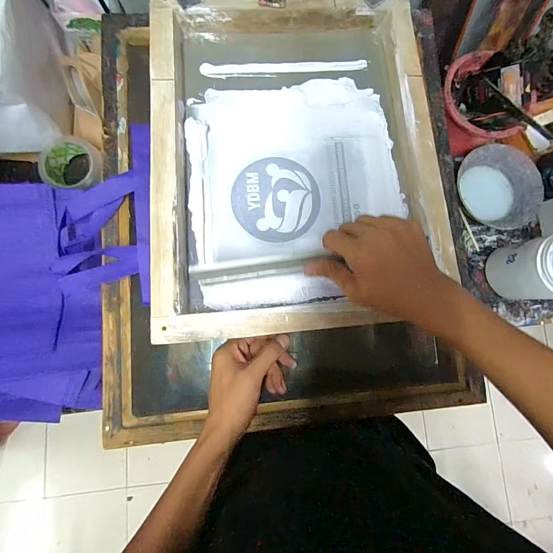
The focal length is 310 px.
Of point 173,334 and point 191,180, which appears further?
point 191,180

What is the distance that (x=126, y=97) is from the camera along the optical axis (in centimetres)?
44.0

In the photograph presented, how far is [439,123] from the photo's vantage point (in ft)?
1.451

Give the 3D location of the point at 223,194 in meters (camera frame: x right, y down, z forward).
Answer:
(-0.070, -0.109, 0.410)

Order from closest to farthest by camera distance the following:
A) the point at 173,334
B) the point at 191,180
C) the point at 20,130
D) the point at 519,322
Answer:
1. the point at 173,334
2. the point at 191,180
3. the point at 20,130
4. the point at 519,322

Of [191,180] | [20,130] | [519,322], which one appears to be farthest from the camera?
[519,322]

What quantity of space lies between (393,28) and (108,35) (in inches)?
16.04

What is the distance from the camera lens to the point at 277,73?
0.433 meters

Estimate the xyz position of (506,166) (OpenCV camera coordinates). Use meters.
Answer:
(0.440, -0.210, 0.564)

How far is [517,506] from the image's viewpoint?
1311 mm

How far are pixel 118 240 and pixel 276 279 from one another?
0.220 meters

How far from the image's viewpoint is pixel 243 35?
43.7 cm

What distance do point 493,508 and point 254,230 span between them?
5.121 feet

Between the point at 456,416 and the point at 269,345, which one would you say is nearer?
the point at 269,345

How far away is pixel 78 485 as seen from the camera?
1.284 meters

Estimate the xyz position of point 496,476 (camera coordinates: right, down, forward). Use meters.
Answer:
(0.880, 0.796, 1.253)

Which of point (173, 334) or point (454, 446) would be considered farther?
point (454, 446)

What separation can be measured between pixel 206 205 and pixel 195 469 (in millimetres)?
297

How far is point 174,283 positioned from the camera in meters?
0.358

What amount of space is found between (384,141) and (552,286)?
1.089 ft

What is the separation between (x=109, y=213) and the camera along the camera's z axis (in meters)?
0.428

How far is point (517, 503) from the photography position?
1.310 meters

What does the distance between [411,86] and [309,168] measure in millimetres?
173
